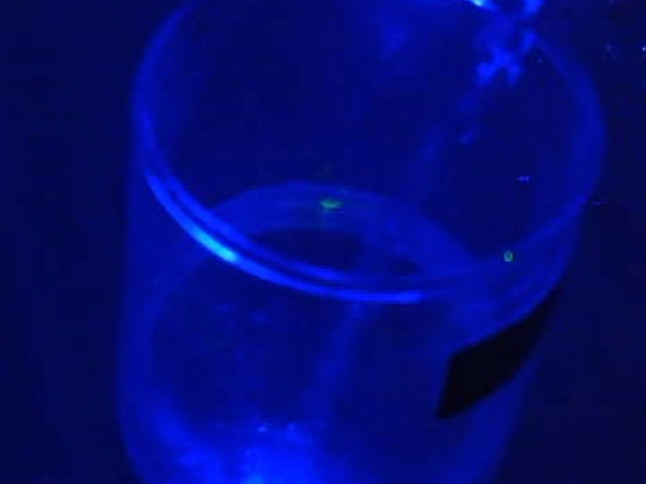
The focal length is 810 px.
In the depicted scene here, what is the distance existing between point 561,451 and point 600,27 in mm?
250

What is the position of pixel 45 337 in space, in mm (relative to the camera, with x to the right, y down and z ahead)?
(-115, 40, 326)

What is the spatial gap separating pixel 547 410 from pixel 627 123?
0.548ft

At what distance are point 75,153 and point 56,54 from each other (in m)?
0.073

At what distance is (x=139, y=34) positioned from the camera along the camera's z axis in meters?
0.437

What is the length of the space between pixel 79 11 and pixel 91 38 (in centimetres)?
2.4

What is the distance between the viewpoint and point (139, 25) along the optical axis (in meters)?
0.441

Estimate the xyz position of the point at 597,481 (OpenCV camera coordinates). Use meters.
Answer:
(0.100, 0.088, 0.308)

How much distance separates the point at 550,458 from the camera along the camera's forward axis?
312mm

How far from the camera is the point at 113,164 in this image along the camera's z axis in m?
0.382

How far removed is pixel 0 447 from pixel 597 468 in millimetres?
224

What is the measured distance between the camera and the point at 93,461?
297mm

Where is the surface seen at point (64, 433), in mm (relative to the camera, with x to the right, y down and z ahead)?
(-99, 74, 303)

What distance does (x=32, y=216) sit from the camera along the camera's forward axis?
0.362m

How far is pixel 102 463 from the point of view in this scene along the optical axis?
0.298 metres

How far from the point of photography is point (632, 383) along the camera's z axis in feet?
1.091

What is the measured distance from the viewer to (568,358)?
1.107 feet

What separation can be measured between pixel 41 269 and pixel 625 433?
24.6 centimetres
